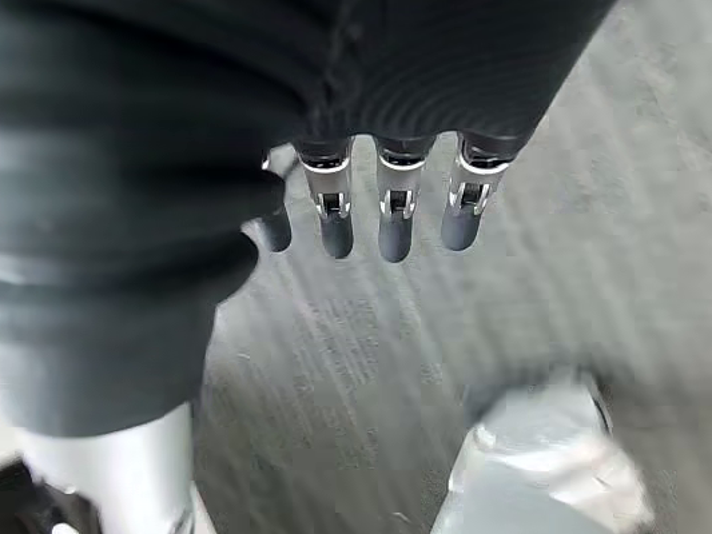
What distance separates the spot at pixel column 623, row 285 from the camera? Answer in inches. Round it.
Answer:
Approx. 23 inches
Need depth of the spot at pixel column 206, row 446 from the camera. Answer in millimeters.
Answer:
Approx. 843 millimeters
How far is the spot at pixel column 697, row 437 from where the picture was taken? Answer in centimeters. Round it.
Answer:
Approx. 58 centimeters
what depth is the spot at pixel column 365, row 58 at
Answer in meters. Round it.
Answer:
Approx. 0.06 meters
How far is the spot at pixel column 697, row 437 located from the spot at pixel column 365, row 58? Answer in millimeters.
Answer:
Approx. 760 millimeters
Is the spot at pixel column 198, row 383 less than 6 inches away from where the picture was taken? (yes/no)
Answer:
Yes
